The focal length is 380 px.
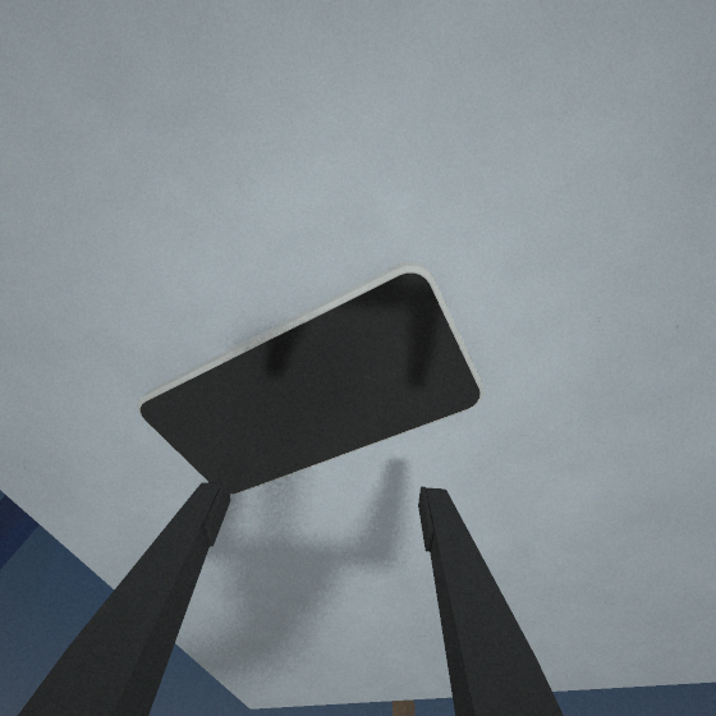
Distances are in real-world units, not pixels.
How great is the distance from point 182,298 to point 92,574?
236.8cm

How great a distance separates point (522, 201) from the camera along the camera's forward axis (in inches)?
4.91

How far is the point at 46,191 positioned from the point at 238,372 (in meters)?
0.09

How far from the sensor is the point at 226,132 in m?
0.12

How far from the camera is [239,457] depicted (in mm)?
181

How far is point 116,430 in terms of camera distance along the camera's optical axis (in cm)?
18.8

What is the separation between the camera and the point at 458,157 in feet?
0.39

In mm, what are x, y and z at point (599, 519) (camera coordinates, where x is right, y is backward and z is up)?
(127, -201, -85)

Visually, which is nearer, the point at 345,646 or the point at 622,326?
the point at 622,326

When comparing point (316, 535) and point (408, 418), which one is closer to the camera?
point (408, 418)

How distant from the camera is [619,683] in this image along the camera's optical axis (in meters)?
0.29

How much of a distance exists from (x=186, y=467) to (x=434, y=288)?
0.512 ft

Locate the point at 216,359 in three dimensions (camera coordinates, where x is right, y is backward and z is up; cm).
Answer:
(-5.8, -15.5, -0.1)

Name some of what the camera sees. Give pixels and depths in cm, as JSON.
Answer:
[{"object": "phone", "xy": [321, 384], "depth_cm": 15.6}]

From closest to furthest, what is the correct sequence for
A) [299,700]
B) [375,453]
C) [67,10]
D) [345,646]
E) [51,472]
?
1. [67,10]
2. [375,453]
3. [51,472]
4. [345,646]
5. [299,700]

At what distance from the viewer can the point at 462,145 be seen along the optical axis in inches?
4.63

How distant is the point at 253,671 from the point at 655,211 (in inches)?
16.29

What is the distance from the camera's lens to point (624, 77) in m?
0.11
